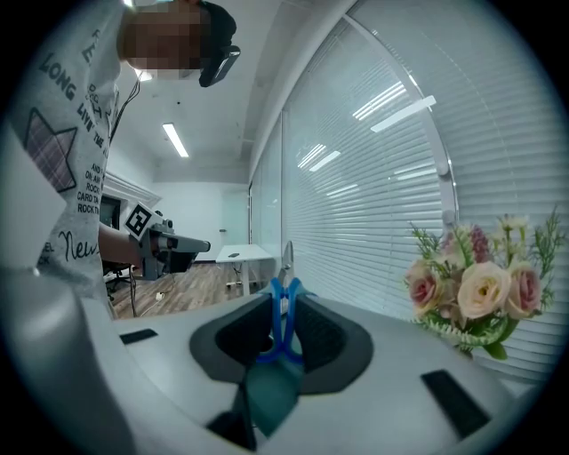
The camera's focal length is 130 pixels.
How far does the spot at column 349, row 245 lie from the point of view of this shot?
0.502 m

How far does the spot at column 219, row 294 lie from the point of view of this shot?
1.961 m

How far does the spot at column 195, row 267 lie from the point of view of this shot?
3.176 m

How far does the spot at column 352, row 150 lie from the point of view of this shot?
0.468 m

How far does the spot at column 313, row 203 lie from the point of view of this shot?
0.749 m

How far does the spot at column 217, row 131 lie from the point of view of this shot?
2.657 m

